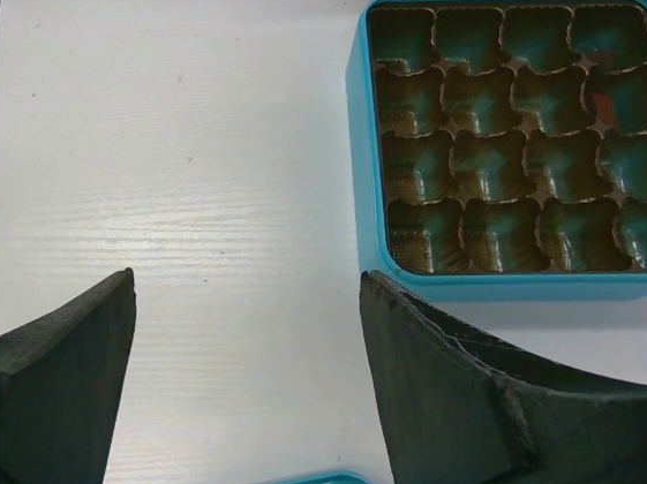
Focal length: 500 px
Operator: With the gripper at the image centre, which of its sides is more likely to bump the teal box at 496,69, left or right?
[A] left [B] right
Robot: [B] right
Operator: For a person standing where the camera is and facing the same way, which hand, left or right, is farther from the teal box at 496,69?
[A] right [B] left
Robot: [B] left
